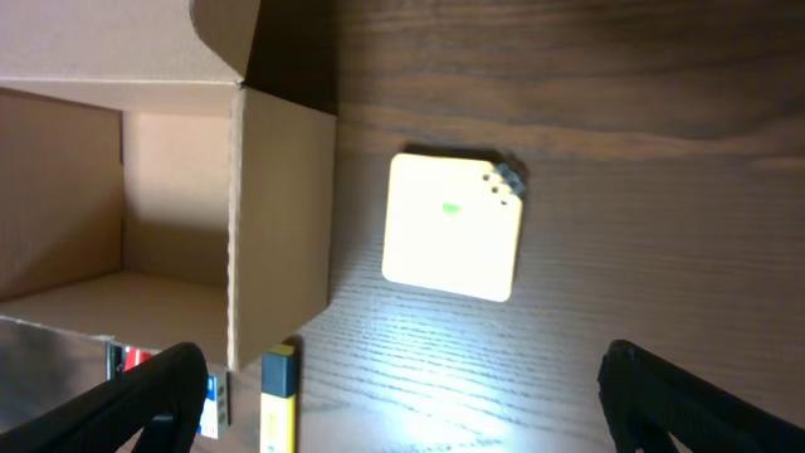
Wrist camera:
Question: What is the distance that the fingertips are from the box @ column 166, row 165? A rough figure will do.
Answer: around 29 centimeters

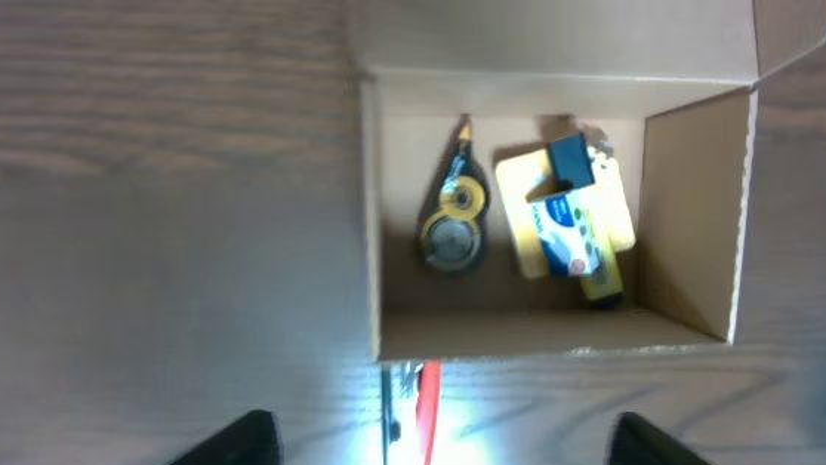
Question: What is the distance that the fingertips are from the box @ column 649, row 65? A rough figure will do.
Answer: around 21 centimeters

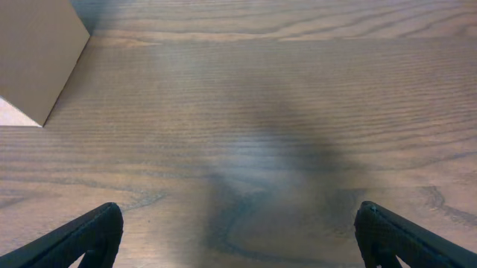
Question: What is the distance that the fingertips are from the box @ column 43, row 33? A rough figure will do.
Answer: around 25 centimeters

